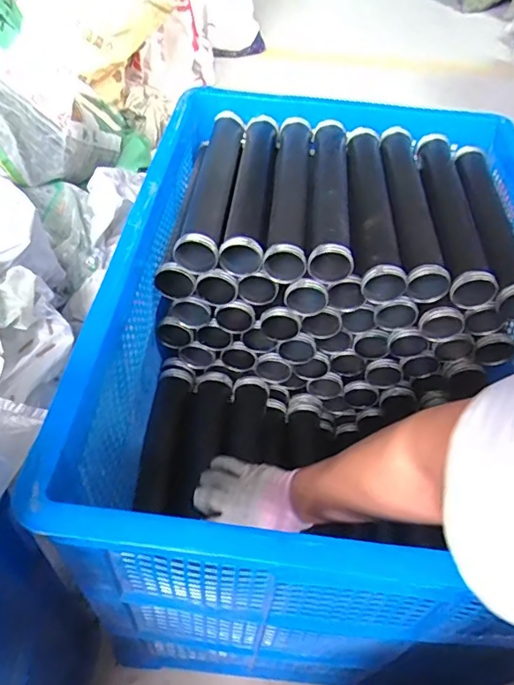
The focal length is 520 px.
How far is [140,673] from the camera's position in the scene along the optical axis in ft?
2.416

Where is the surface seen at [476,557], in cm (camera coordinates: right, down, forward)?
(11.6, 11.3, 27.3)

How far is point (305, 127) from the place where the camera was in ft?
2.916

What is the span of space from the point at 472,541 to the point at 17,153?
98.6 cm

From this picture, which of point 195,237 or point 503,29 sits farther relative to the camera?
point 503,29

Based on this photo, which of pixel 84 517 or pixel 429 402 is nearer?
pixel 84 517

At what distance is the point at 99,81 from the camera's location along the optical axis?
1536 millimetres

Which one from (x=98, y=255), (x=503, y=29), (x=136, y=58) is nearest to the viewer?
(x=98, y=255)

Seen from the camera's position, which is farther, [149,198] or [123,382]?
[149,198]

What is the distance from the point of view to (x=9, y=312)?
762 mm

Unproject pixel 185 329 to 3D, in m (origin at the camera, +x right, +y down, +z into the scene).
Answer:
(-0.109, -0.019, 0.782)

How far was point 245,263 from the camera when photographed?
699mm

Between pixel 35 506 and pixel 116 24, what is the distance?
1.425m

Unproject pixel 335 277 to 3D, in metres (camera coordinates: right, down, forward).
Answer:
(0.104, -0.087, 0.691)

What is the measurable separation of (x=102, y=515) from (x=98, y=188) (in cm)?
75.0

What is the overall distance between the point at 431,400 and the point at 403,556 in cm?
49.8

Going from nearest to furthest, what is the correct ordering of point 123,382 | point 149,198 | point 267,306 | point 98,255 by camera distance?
point 123,382 < point 149,198 < point 267,306 < point 98,255

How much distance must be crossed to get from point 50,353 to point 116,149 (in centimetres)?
64.8

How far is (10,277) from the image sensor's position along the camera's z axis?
2.577 ft

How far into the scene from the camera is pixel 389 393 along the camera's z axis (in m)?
0.828

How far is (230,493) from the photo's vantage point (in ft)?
1.986

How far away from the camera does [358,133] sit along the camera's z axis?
854 mm

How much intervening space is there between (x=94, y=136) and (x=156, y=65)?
0.754m
